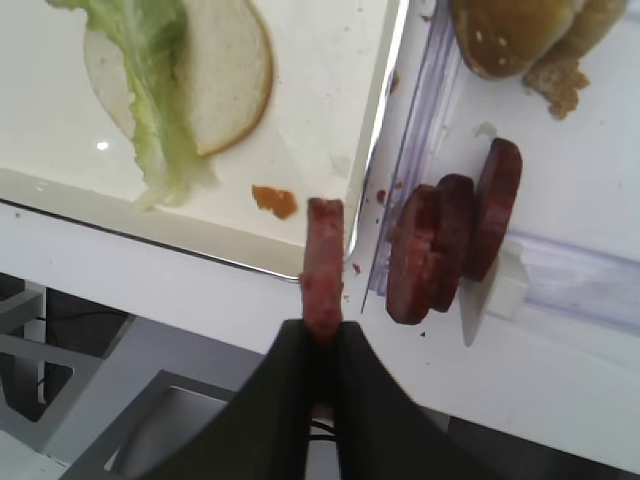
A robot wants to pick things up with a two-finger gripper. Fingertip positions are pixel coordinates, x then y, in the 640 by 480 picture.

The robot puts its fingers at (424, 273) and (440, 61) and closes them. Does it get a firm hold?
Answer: No

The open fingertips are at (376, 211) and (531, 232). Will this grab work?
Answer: Yes

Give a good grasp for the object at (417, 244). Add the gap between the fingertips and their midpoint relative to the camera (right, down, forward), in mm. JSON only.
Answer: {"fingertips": [[380, 216], [550, 244]], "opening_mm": 71, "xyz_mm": [60, 2, 209]}

